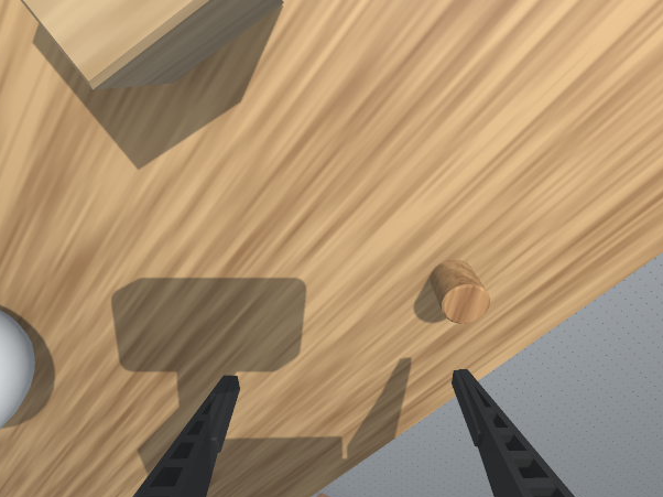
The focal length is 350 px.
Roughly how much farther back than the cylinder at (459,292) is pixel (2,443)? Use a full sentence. Relative to the camera, pixel (2,443) is deeper than the cylinder at (459,292) by 8 centimetres.
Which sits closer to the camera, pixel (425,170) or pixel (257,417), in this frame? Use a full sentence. Measured from the camera, the closer of pixel (425,170) and pixel (257,417) is pixel (425,170).
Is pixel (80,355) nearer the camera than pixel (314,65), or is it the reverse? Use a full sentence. Of pixel (80,355) and pixel (314,65), the one in front from the camera's view is pixel (314,65).
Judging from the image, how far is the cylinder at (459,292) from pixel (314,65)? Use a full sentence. The segment joining the cylinder at (459,292) and pixel (314,65) has a length of 10 centimetres.
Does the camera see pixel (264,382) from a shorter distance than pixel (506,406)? Yes.
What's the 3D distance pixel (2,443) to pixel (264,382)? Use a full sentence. Pixel (264,382) lies at a distance from pixel (2,443) of about 17 centimetres.
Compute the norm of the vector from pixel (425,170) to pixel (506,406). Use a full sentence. The real-world distance between pixel (425,170) and pixel (506,406) is approximately 164 centimetres.
